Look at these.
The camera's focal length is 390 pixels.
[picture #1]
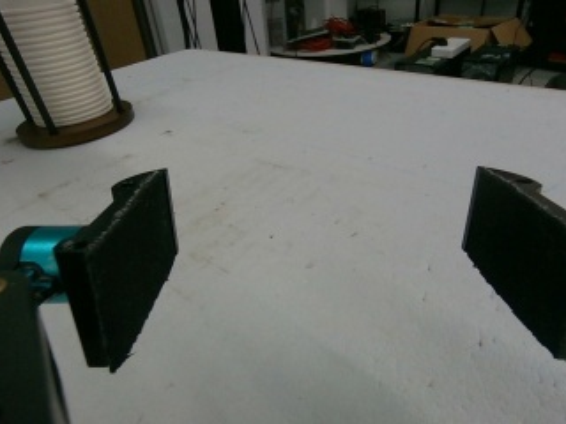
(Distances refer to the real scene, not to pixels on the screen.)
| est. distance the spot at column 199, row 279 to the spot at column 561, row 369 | 15.0cm |
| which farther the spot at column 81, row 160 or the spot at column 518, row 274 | the spot at column 81, row 160 |
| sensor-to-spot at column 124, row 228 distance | 7.8cm |
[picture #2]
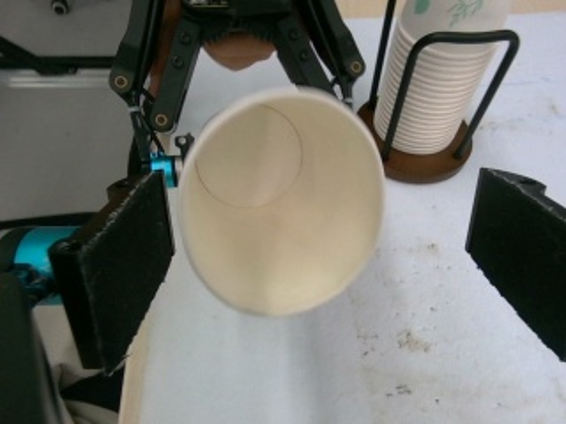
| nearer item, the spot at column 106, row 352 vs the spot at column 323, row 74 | the spot at column 106, row 352 |
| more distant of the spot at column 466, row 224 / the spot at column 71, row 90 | the spot at column 71, row 90 |
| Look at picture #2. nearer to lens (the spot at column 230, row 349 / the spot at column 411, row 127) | the spot at column 230, row 349 |
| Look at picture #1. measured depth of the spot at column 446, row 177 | 24.1cm |
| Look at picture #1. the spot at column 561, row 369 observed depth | 13.1cm |
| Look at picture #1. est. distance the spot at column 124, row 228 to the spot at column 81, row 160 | 28.0cm |
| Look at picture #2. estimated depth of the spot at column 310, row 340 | 25.5cm |
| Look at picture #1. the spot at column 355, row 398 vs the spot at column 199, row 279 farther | the spot at column 199, row 279 |
